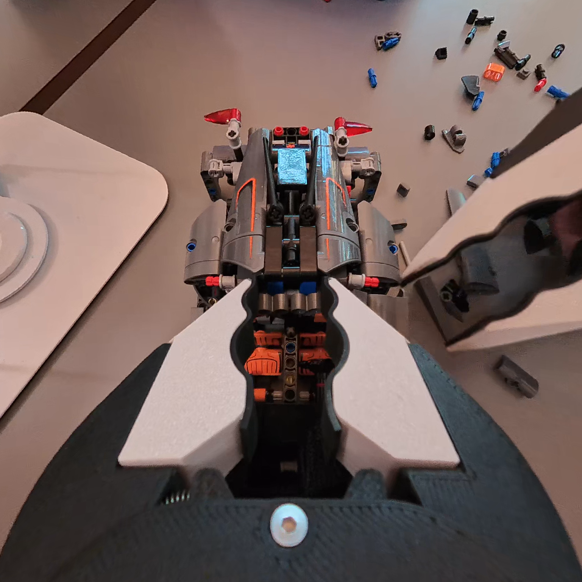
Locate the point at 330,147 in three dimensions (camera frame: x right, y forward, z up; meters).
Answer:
(0.023, 0.188, 0.083)

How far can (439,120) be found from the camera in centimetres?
26.4

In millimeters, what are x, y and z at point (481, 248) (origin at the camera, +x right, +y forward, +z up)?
(129, 209, 28)

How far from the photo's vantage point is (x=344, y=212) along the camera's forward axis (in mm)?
164

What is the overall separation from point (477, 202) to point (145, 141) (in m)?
0.243

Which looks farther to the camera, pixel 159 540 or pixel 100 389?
pixel 100 389

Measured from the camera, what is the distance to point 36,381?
0.184 m

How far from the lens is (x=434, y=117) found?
10.44 inches

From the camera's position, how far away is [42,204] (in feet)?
0.748

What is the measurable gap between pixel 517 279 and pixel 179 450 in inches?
9.30

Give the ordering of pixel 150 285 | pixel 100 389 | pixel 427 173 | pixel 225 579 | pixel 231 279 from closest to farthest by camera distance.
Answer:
1. pixel 225 579
2. pixel 231 279
3. pixel 100 389
4. pixel 150 285
5. pixel 427 173

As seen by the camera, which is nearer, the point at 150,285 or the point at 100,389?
the point at 100,389

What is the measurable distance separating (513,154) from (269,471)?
0.620 feet

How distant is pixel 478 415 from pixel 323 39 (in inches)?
13.64

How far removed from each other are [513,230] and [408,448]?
22.6cm

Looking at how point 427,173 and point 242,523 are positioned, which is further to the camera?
point 427,173

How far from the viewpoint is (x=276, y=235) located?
0.151 meters

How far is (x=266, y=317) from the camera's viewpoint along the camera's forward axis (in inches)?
6.23

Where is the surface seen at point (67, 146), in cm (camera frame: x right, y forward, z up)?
(-17.5, 24.8, 11.1)

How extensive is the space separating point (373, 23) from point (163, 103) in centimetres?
21.2

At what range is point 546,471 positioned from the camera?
16.6 centimetres

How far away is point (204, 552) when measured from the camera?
0.043 m

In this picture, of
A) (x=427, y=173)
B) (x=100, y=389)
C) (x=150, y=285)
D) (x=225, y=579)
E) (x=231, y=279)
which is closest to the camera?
(x=225, y=579)
